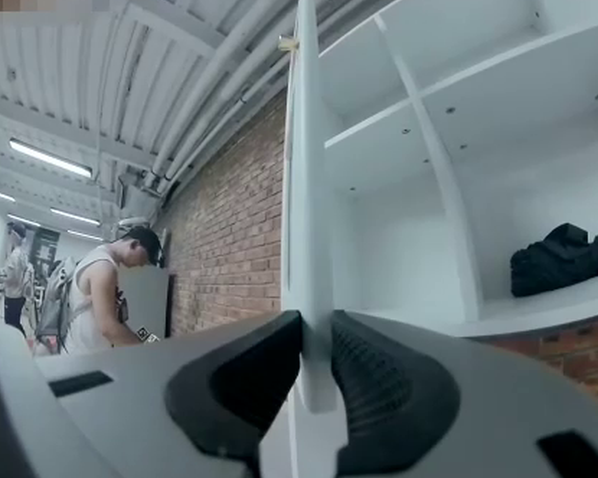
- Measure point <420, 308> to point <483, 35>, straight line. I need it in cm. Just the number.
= 71.1
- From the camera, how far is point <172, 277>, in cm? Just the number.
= 224.1
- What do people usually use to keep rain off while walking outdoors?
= An umbrella
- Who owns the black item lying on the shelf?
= Can't tell from the photo.
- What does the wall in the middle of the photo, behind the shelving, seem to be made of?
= It seems to be made of bricks.
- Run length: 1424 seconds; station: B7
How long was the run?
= 1424 seconds
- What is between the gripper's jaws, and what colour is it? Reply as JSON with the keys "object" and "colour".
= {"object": "long upright strip", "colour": "white"}
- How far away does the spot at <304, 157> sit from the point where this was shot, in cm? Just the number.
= 12.8
